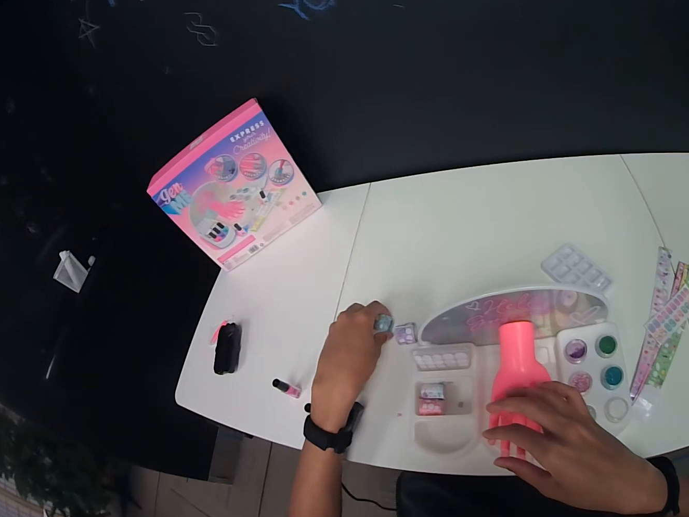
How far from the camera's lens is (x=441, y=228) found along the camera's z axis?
57.3 centimetres

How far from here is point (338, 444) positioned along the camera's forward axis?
339 mm

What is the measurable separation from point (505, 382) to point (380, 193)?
1.655 ft

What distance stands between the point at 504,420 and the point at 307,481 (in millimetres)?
252

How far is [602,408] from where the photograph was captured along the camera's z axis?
247mm

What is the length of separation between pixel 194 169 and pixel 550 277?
0.69 m

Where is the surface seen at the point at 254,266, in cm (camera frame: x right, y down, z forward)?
(-21.3, 2.0, 73.4)

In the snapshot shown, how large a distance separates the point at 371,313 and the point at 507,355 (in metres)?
0.18

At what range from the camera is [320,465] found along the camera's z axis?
0.33 m

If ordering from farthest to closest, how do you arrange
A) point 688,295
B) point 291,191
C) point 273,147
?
point 291,191
point 273,147
point 688,295

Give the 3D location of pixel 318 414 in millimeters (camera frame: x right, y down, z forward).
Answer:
(-36, 182, 346)

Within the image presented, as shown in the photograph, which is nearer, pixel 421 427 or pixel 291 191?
pixel 421 427

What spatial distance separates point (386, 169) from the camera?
27.00 inches

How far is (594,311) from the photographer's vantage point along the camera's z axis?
28.4 cm

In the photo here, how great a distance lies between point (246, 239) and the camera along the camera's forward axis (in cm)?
74.9

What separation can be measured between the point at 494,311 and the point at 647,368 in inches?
9.98

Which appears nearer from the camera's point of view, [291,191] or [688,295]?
[688,295]

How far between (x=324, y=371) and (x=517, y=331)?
0.23m

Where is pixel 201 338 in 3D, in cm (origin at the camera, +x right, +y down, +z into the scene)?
(-34.0, 18.3, 68.1)

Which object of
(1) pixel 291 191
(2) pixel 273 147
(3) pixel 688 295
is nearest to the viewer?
(3) pixel 688 295

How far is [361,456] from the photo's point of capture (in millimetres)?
390

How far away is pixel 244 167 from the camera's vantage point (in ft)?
2.10

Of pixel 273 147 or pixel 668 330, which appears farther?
pixel 273 147
